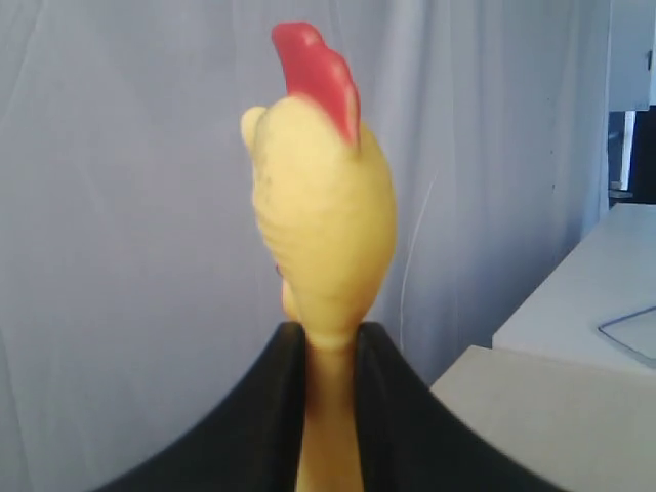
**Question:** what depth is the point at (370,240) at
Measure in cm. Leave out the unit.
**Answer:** 10.0

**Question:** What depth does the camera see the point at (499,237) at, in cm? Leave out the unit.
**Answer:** 112.7

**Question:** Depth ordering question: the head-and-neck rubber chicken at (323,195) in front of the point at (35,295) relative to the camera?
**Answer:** Yep

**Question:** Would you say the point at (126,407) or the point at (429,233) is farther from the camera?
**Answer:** point at (429,233)

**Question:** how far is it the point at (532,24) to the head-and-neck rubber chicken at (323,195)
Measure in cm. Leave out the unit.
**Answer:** 118.6

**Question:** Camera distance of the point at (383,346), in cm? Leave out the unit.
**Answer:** 10.1

